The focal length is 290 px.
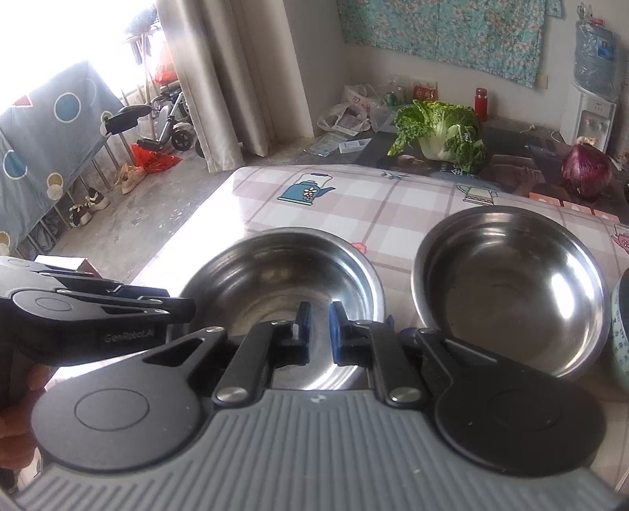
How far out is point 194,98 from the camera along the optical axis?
1.236 meters

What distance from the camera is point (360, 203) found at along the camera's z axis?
1.104ft

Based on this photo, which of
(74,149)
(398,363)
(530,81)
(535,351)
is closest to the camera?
(398,363)

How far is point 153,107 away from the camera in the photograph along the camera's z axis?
1.607 m

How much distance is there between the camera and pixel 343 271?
19.8 cm

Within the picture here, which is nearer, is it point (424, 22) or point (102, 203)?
point (424, 22)

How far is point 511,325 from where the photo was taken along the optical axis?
0.191m

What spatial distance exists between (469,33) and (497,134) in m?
1.288

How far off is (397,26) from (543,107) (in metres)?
1.025

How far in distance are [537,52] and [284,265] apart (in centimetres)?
185.8

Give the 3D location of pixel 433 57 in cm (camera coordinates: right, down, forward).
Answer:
(69.3, -109.9, 142.7)

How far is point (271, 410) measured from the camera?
0.051 metres

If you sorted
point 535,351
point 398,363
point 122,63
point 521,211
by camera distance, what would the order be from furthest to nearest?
1. point 122,63
2. point 521,211
3. point 535,351
4. point 398,363

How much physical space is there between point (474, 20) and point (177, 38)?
1.582 meters

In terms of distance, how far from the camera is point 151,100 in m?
1.797

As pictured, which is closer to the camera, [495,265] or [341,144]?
[495,265]

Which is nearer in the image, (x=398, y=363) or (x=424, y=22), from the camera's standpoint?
(x=398, y=363)

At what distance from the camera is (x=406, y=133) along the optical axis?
0.435 metres

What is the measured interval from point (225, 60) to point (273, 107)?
443mm

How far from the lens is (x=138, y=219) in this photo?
139.8 centimetres

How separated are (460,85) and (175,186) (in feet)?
6.019

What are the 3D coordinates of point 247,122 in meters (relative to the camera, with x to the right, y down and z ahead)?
(-0.371, -0.606, 1.411)

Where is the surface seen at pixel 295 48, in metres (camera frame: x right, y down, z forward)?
(-0.118, -0.969, 1.269)
